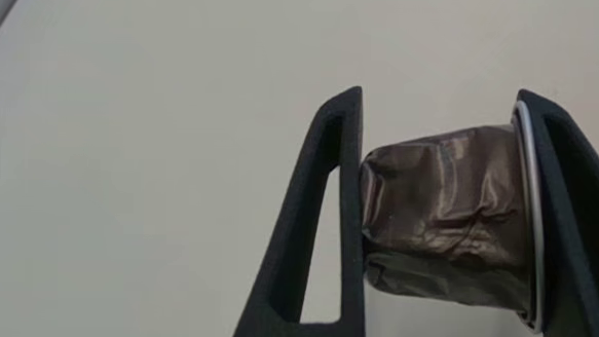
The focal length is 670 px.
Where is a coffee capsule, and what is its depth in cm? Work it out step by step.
Pixel: (447, 217)
Endpoints: (440, 135), (453, 302)
Span in the image = √((453 - 440)² + (302 - 135)²) = 168 px
Physical span ≈ 3.6 cm
Depth = focal length · physical span / span in the image = 670 · 3.6 / 168 = 14.4 cm
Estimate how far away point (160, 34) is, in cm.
22.5
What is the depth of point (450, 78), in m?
0.21
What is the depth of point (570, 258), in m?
0.11
